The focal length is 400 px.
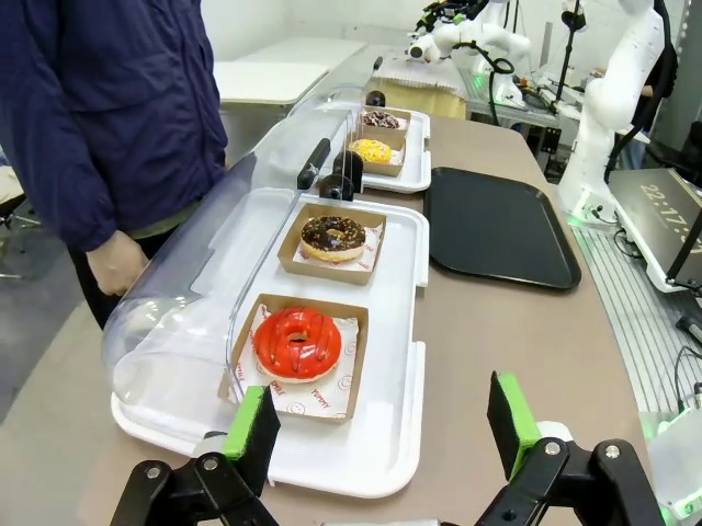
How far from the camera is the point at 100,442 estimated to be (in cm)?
109.1

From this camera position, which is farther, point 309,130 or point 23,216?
point 23,216

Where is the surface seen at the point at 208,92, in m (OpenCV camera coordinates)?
(-0.255, -0.318, 0.637)

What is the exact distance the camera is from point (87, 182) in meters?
0.462

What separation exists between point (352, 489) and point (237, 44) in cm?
233.4

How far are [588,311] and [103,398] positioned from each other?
59.33 inches

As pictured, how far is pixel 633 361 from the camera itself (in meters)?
0.624

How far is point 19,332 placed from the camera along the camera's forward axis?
1.377 m

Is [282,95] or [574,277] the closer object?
[574,277]

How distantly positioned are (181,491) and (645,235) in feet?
3.742

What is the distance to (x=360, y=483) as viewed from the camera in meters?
0.308

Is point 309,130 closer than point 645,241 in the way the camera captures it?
Yes

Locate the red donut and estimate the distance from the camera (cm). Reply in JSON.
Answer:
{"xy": [297, 341], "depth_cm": 43.7}

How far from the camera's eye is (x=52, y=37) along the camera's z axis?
0.348 metres

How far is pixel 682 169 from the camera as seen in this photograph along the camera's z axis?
1518mm

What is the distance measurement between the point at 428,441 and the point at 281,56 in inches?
81.83

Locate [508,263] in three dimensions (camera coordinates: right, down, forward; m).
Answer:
(0.247, -0.008, 0.590)

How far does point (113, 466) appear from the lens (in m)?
0.311
